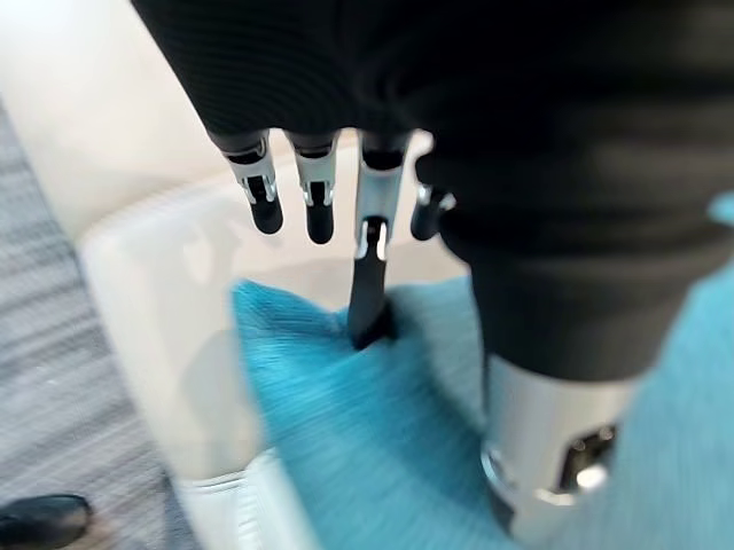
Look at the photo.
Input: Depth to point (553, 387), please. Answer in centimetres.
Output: 6.1 centimetres.
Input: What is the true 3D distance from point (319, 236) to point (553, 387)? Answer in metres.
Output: 0.143 metres.
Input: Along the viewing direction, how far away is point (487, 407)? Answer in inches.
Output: 3.1 inches.
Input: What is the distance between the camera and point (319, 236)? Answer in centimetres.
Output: 18.3 centimetres.
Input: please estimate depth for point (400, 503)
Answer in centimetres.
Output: 11.4 centimetres.
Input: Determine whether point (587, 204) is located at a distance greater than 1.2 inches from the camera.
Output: Yes.
